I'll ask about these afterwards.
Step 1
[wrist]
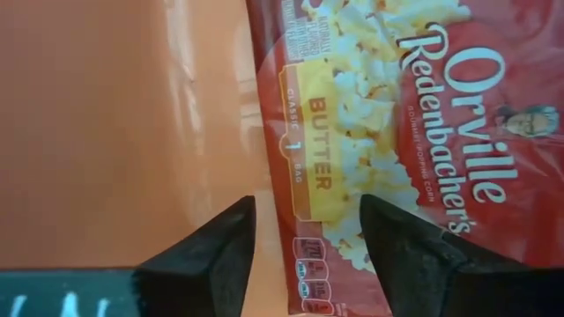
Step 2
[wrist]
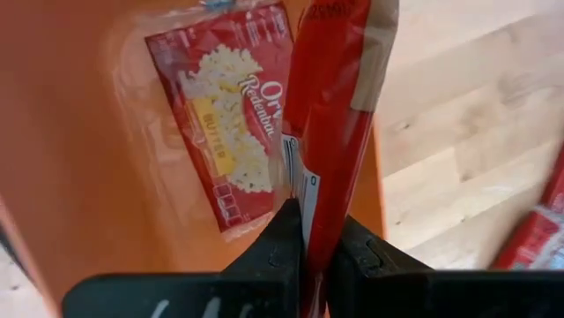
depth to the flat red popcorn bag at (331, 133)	0.06 m.
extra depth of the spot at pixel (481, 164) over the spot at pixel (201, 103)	0.09 m.
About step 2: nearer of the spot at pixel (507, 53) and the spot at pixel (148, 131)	The spot at pixel (148, 131).
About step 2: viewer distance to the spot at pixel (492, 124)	0.29 m.
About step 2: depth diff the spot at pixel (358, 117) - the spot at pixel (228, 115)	-0.16 m.
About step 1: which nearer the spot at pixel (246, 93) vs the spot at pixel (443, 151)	The spot at pixel (443, 151).
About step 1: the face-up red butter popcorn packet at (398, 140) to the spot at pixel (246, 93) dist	0.06 m.
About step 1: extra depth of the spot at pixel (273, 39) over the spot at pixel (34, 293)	0.07 m.
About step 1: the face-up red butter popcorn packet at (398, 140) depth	0.10 m.
